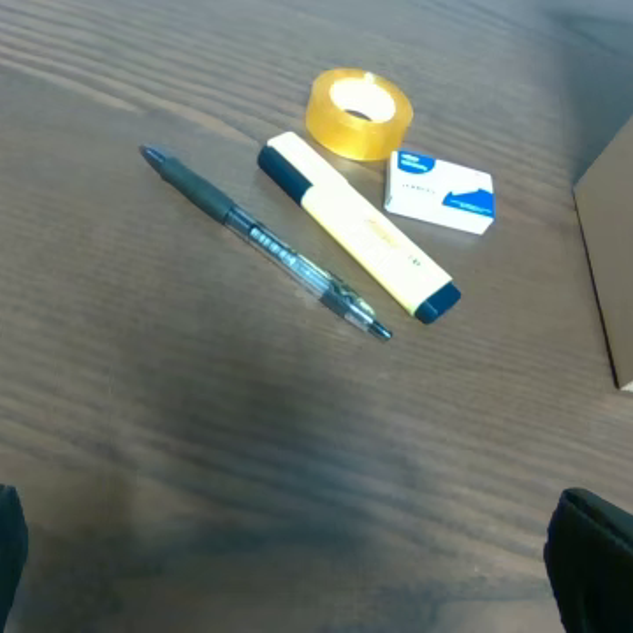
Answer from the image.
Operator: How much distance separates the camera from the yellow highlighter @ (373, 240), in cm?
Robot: 25.5 centimetres
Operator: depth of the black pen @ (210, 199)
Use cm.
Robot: 25.5 centimetres
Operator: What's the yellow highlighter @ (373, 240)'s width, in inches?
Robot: 0.9 inches
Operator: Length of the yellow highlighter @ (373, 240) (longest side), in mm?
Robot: 114 millimetres
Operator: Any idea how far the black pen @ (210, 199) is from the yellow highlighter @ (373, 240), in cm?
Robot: 7.5 centimetres
